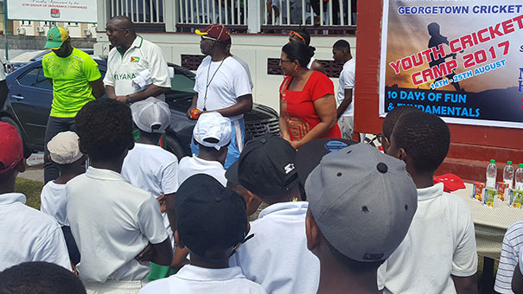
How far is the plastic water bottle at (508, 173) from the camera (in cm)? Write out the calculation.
Endpoints: (509, 160), (507, 188)
Actual span ≈ 21.5 cm
Span in pixels = √((509 − 507)² + (188 − 160)²) = 28 px
Focal length ≈ 540 px
Distance from the camera = focal length × actual span ÷ span in pixels = 540 × 21.5 ÷ 28 = 414.6 cm
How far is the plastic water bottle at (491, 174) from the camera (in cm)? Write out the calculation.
Endpoints: (492, 159), (490, 188)
Actual span ≈ 22.8 cm
Span in pixels = √((492 − 490)² + (188 − 159)²) = 29 px
Distance from the camera = focal length × actual span ÷ span in pixels = 540 × 22.8 ÷ 29 = 424.6 cm
